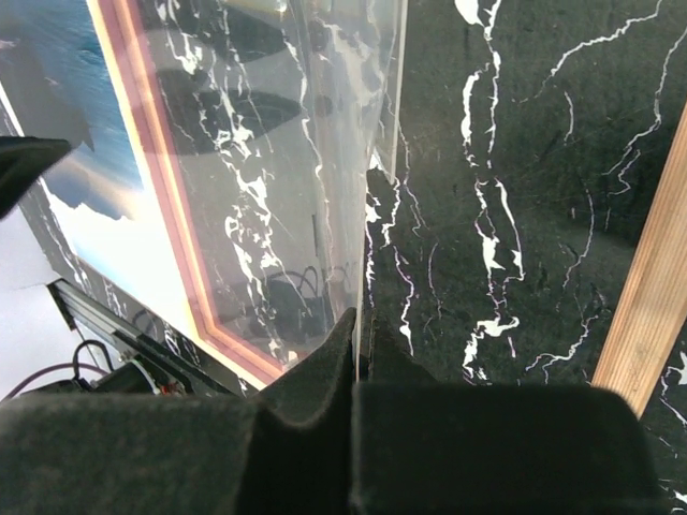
**Can you tell how far pixel column 113, row 382 is from the camera, in m?**
Around 0.611 meters

**Between pixel column 452, row 182 and pixel column 125, row 484, which is further from where the shot was taken?**
Pixel column 452, row 182

**Range to pixel column 369, row 291, in m?**
Around 0.261 meters

**Is pixel column 14, row 308 at a shallower depth than pixel column 670, row 152?**
No

